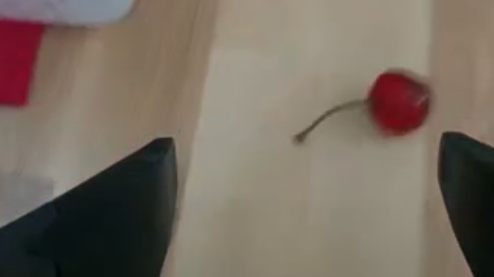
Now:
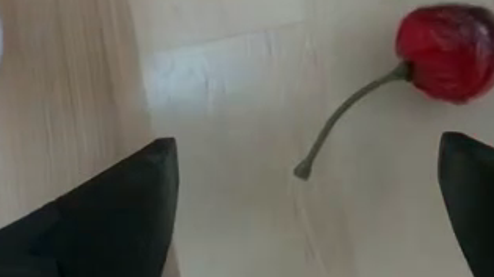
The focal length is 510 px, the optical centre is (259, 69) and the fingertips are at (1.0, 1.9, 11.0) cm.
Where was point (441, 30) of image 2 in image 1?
[401, 86]
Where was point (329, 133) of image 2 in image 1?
[321, 122]
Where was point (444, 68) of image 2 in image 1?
[396, 108]
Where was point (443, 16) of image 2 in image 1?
[402, 80]
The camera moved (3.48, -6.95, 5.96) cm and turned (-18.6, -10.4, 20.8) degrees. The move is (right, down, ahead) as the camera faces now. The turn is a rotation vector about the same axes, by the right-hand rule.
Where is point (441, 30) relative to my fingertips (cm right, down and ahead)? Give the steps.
Match in image 1: (401, 86)
Lens distortion: small
Without the rotation = (401, 86) rotated by (18.6, 10.4, -20.8) degrees = (482, -164)
Shift in y = -164 - 30 = -194 px
Pixels from centre = -164 - 69 = -233 px
Depth = (focal length * move down - pixels from centre * move ahead) / shift = (510 * (-6.95) - (-233) * 5.96) / (-194) = (-3544.5 - (-1388.68)) / (-194) = -2155.82 / (-194) = 11.1 cm
Right of the camera = (x - centre x) * depth / focal length = (441 - 259) * 11.1 / 510 = 4.0 cm
Down from the camera = (y - centre y) * depth / focal length = (30 - 69) * 11.1 / 510 = -0.8 cm
Offset = (right, down, depth) - fingertips = (4.0, -0.8, 11.1) - (1.0, 1.9, 11.0) = (3.0, -2.7, 0.1) cm
Is that point where the fingertips would close? no
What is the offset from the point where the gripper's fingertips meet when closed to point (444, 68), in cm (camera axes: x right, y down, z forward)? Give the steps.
Match in image 1: (396, 108)
Lens distortion: small
Without the rotation = (396, 108) rotated by (18.6, 10.4, -20.8) degrees = (483, -137)
Shift in y = -137 - 68 = -205 px
Pixels from centre = -137 - 69 = -206 px
Depth = (focal length * move down - pixels from centre * move ahead) / shift = (510 * (-6.95) - (-206) * 5.96) / (-205) = (-3544.5 - (-1227.76)) / (-205) = -2316.74 / (-205) = 11.3 cm
Right of the camera = (x - centre x) * depth / focal length = (444 - 259) * 11.3 / 510 = 4.1 cm
Down from the camera = (y - centre y) * depth / focal length = (68 - 69) * 11.3 / 510 = 0.0 cm
Offset = (right, down, depth) - fingertips = (4.1, 0.0, 11.3) - (1.0, 1.9, 11.0) = (3.1, -1.9, 0.3) cm
Is that point where the fingertips would close? maybe
